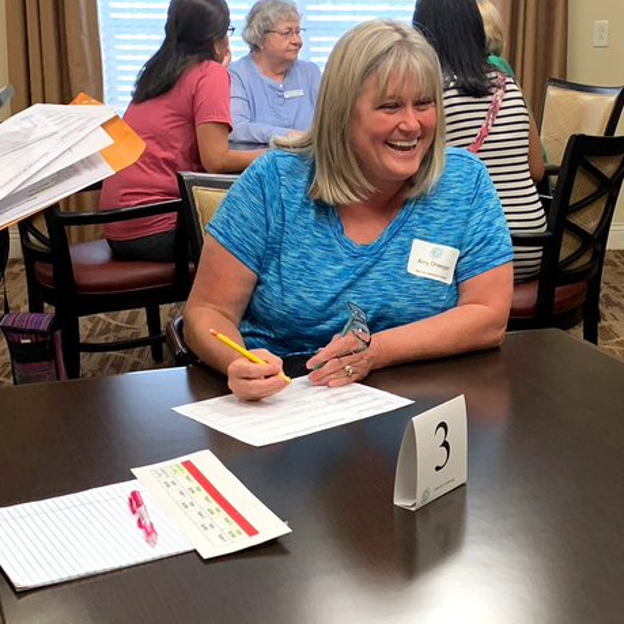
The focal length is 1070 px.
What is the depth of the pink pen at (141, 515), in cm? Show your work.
Edges: (130, 491), (154, 546)
Actual span parallel to the image plane ≈ 7.4 cm
Apparent span = √((154 - 130)² + (546 - 491)²) = 60 px
Distance from the camera = focal length · actual span / apparent span = 1070 · 7.4 / 60 = 132.0 cm
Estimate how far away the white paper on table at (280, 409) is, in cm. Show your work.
Edges: (174, 411), (412, 402)
Actual span parallel to the image plane ≈ 37.2 cm
Apparent span = √((412 - 174)² + (411 - 402)²) = 238 px
Distance from the camera = focal length · actual span / apparent span = 1070 · 37.2 / 238 = 167.2 cm
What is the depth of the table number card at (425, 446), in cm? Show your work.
Edges: (463, 396), (395, 505)
Actual span parallel to the image plane ≈ 16.3 cm
Apparent span = √((463 - 395)² + (505 - 396)²) = 128 px
Distance from the camera = focal length · actual span / apparent span = 1070 · 16.3 / 128 = 136.3 cm
